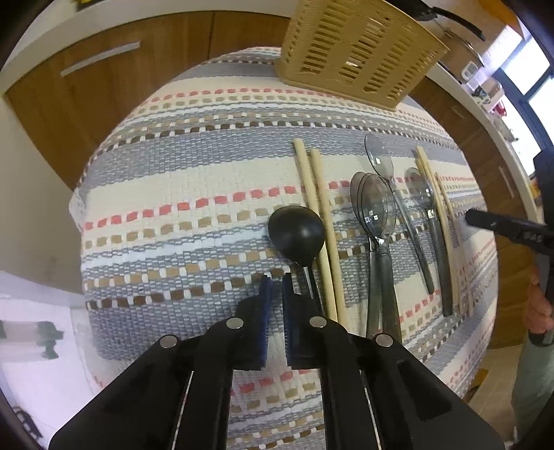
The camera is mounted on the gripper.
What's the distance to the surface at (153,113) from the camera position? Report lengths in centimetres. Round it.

Roughly 15 centimetres

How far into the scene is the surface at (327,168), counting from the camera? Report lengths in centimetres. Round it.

Roughly 18 centimetres

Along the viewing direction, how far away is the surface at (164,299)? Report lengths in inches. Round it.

Roughly 4 inches

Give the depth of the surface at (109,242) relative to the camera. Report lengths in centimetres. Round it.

Roughly 11 centimetres

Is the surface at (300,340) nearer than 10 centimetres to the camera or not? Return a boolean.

True

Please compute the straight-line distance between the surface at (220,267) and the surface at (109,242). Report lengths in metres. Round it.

Roughly 0.08 metres

